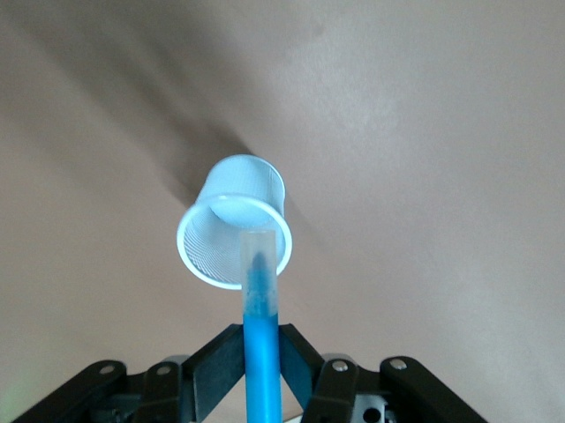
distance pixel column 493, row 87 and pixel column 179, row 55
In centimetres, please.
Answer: Straight line: 27.6 cm.
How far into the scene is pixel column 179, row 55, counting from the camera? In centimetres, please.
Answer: That's 28.0 cm.
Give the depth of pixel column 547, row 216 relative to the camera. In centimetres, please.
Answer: It's roughly 37.5 cm from the lens.
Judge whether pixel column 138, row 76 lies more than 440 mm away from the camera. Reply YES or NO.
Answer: NO
